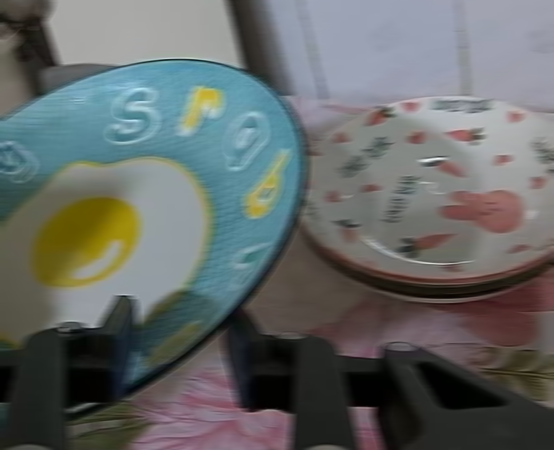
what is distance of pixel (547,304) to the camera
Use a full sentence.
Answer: Pixel (547,304) is at a depth of 26.7 centimetres.
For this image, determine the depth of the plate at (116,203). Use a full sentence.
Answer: From the look of it, the plate at (116,203) is 20.0 centimetres from the camera.
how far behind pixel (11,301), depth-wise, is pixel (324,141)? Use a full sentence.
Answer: From the viewpoint, pixel (324,141) is farther than pixel (11,301) by approximately 20.4 centimetres.
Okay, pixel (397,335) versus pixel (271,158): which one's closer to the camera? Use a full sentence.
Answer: Of pixel (397,335) and pixel (271,158), the shallower in depth is pixel (271,158).
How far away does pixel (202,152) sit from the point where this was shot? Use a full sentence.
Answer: Along the camera's viewing axis, pixel (202,152) is 20.3 centimetres out.
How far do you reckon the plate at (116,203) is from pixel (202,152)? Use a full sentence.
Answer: From the plate at (116,203) to pixel (202,152) it is 4.1 centimetres.
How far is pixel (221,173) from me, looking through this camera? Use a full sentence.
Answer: The distance between the lens and pixel (221,173) is 19.2 centimetres.
